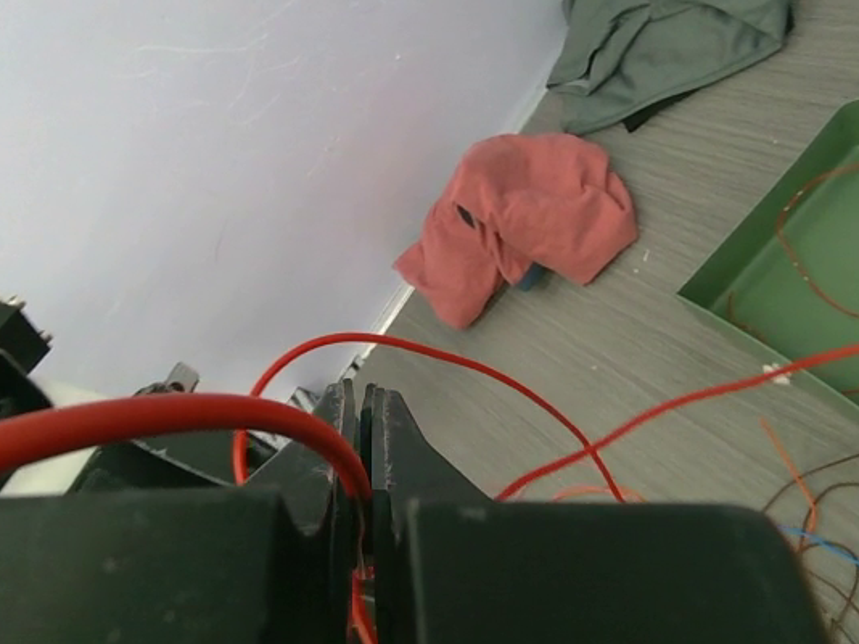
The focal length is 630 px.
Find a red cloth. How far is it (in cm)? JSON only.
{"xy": [544, 197], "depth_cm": 62.0}
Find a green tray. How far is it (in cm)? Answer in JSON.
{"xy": [748, 290], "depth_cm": 52.7}
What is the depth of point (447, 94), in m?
0.775
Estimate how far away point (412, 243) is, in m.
0.858
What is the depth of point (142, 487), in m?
0.201
